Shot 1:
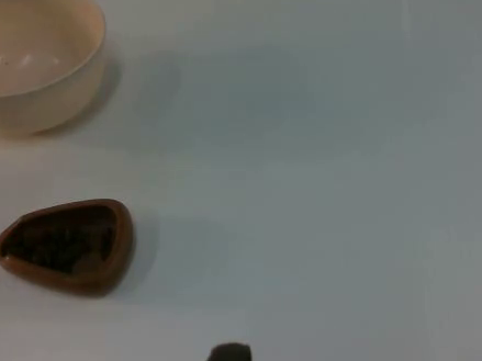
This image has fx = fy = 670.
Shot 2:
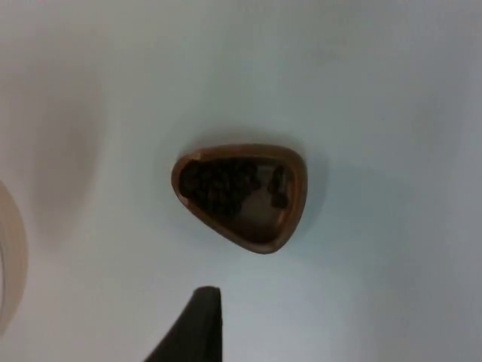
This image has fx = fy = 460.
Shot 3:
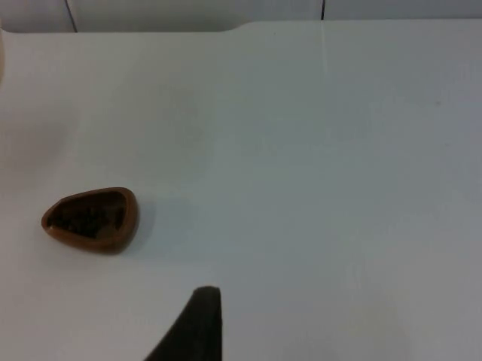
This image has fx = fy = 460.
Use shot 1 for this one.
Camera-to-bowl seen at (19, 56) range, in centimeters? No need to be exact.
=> 62 centimeters
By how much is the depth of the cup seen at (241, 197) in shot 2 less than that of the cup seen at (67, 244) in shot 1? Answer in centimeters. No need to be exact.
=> 15 centimeters
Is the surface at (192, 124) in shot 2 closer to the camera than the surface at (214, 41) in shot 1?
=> yes
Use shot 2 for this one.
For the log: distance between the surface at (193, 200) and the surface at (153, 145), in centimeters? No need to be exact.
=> 5 centimeters
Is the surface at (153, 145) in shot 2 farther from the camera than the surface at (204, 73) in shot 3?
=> no
